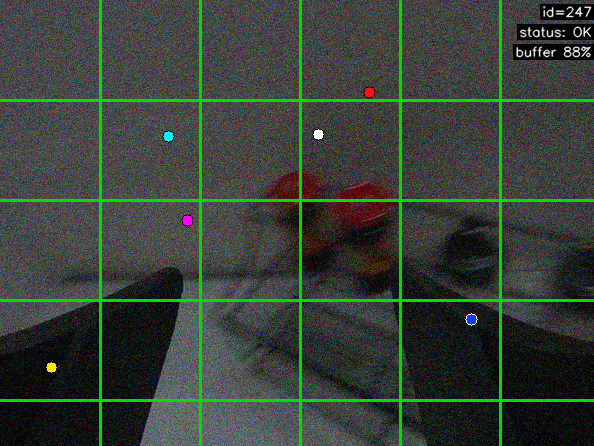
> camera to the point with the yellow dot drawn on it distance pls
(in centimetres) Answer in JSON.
{"estimate_cm": 7.1}
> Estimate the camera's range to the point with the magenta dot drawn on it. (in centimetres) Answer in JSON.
{"estimate_cm": 68.2}
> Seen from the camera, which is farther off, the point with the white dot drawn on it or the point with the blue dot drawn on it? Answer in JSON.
{"estimate": "point with the white dot drawn on it"}
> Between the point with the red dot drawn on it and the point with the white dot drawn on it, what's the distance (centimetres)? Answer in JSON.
{"estimate_cm": 9.1}
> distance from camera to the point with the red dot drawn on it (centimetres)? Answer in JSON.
{"estimate_cm": 47.2}
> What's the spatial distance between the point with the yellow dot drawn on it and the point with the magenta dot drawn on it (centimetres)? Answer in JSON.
{"estimate_cm": 63.3}
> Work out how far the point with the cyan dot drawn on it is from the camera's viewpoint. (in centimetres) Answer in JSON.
{"estimate_cm": 56.1}
